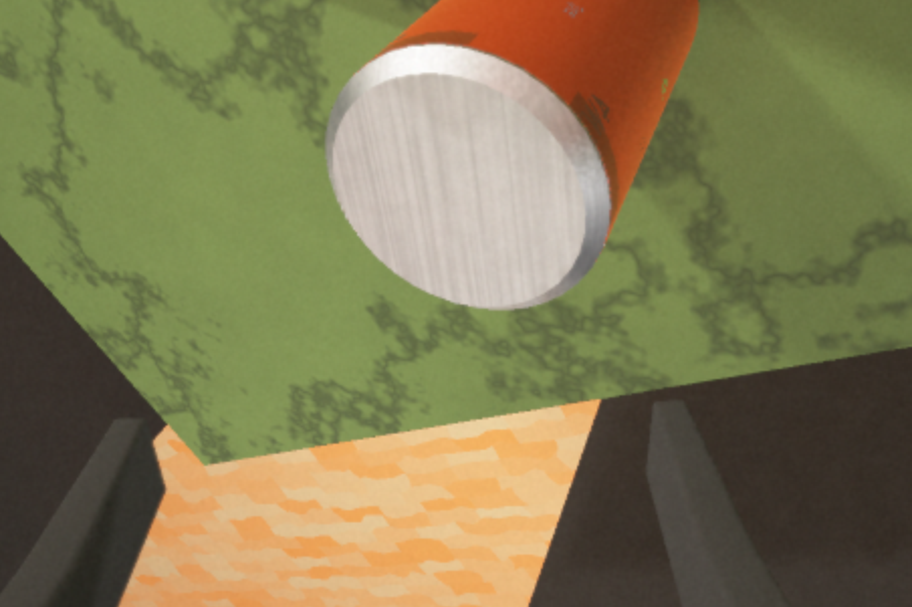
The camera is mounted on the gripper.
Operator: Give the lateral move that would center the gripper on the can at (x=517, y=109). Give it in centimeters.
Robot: right 1.9 centimeters
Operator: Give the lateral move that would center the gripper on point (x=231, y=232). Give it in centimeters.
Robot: left 10.3 centimeters
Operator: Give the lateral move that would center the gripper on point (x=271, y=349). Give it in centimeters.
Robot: left 9.4 centimeters
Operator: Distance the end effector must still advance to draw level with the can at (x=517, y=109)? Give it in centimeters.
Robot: 6.6 centimeters
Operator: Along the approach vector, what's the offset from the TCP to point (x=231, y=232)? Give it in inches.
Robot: 10.4 inches
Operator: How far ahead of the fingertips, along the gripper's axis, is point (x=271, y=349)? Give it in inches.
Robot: 10.6 inches
